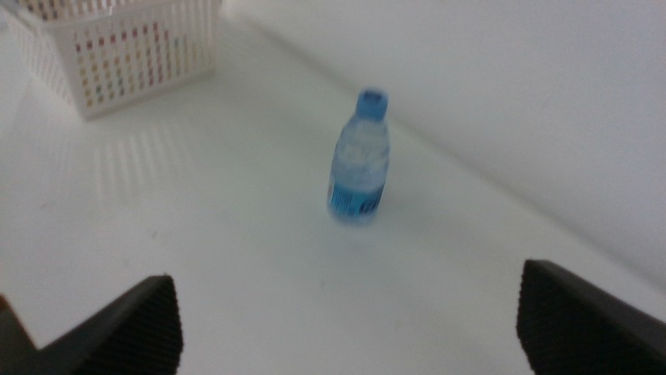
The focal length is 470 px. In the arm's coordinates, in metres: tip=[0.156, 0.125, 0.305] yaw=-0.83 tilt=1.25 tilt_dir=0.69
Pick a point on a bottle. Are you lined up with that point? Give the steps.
Bottle: pixel (359, 166)
Spot straight below the gripper: below the picture
Gap right in the picture: about 0.054 m
Gap up in the picture: about 0.352 m
Picture right, in the arm's axes = (cos(yaw), sin(yaw)) = (cos(-0.83), sin(-0.83)) = (0.675, -0.738)
Picture up, in the arm's axes = (-sin(yaw), cos(yaw)) = (0.738, 0.675)
Move = gap right * picture right + gap up * picture up = 0.054 * (0.675, -0.738) + 0.352 * (0.738, 0.675) = (0.296, 0.198) m
Goal = tip + move = (0.156, 0.125) + (0.296, 0.198) = (0.452, 0.323) m
Distance to move = sqrt(0.296^2 + 0.198^2) = 0.356 m
Lined up (within 0.02 m)? 0.356 >= 0.02, so no
